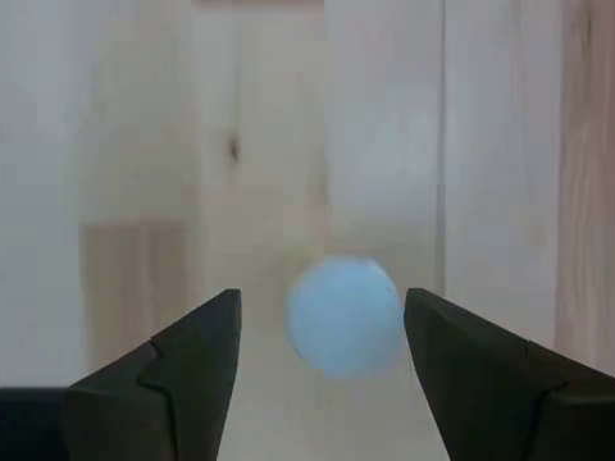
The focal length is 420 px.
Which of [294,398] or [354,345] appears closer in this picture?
[354,345]

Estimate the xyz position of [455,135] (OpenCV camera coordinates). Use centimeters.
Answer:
(5.4, -3.5, 15.6)

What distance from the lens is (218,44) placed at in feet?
0.479

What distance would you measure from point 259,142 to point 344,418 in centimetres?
10.9

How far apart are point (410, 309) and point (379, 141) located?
72 mm

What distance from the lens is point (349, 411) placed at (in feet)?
0.524

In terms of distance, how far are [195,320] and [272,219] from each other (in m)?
0.073

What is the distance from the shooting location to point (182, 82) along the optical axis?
0.146 meters

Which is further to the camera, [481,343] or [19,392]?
[481,343]

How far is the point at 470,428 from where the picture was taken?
78 mm

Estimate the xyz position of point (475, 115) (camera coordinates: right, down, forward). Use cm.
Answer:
(6.2, -4.2, 15.6)

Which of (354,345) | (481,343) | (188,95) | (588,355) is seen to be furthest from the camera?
(588,355)

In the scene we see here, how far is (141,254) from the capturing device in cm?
14.9

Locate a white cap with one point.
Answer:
[345,316]

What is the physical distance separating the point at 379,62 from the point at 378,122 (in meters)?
0.021

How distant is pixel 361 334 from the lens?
98 millimetres

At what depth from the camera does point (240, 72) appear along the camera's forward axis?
0.484ft

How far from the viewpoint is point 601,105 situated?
0.160 meters
